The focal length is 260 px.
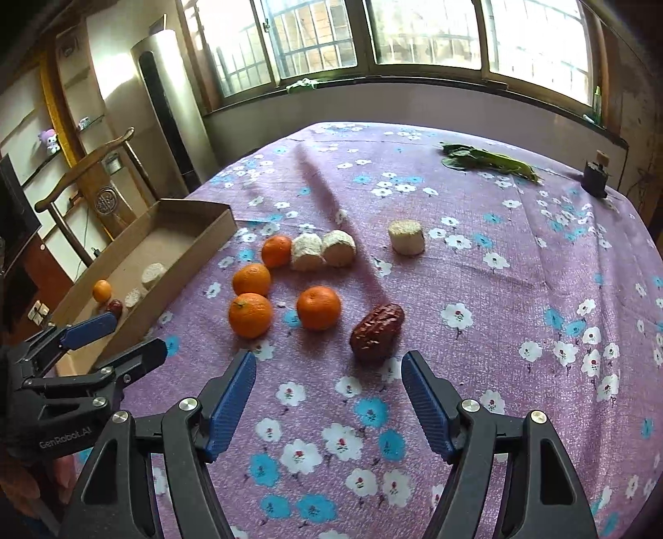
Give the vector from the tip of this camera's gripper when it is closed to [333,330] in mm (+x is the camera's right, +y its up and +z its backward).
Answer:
(3, 3, -64)

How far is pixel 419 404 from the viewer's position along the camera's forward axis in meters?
0.087

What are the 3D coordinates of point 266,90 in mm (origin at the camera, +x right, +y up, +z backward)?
(-420, 1335, -1321)

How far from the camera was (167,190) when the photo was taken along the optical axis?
172.0cm

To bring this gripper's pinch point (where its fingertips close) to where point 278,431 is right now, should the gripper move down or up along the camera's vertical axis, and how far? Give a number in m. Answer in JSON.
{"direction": "down", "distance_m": 0.060}

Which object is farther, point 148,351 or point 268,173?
point 268,173

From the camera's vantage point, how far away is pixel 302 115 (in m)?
1.267

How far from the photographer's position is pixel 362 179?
35.4cm

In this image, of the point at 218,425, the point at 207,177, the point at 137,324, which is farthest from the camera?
the point at 207,177

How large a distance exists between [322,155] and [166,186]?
6.269 ft

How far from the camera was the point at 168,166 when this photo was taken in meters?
1.560

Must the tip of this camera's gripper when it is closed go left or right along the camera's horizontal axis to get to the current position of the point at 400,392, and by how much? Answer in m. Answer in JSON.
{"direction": "right", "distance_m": 0.046}

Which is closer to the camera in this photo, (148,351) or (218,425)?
(218,425)

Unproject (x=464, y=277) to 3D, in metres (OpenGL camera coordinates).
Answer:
(0.120, 0.007, -0.202)

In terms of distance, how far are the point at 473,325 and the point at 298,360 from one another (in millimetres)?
136

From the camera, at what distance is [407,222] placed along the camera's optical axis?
0.234 m

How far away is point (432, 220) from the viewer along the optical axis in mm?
261

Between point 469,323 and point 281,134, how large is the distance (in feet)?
5.516

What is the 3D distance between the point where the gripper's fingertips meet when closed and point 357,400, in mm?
49

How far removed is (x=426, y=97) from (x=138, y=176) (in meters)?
2.016

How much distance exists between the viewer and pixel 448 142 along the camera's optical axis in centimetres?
42.5

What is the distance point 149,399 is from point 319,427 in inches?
6.21

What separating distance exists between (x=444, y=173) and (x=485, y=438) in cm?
38.2

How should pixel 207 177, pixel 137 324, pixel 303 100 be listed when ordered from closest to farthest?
pixel 137 324, pixel 303 100, pixel 207 177

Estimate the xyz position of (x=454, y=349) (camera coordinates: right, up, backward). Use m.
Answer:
(0.091, -0.046, -0.163)

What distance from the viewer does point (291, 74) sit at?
126.0 centimetres

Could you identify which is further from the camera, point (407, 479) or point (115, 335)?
point (115, 335)
